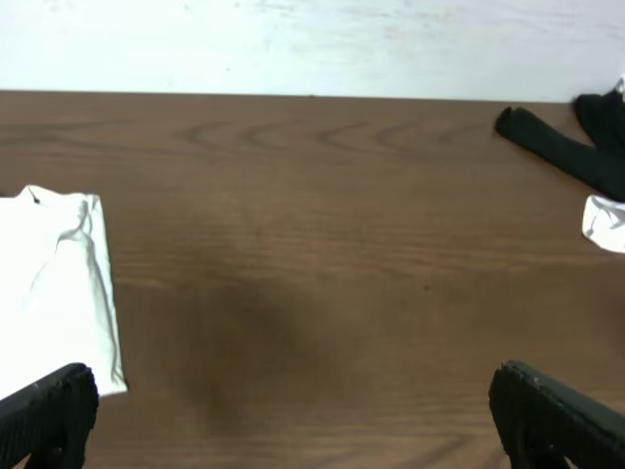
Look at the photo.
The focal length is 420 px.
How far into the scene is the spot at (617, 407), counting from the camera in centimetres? 44.8 cm
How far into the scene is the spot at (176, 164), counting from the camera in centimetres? 56.8 cm
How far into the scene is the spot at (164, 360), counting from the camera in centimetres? 40.9 cm
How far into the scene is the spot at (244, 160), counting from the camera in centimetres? 59.1 cm
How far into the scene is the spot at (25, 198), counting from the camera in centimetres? 44.5 cm
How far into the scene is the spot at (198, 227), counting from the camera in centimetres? 51.1 cm
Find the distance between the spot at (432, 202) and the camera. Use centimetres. 59.2 cm
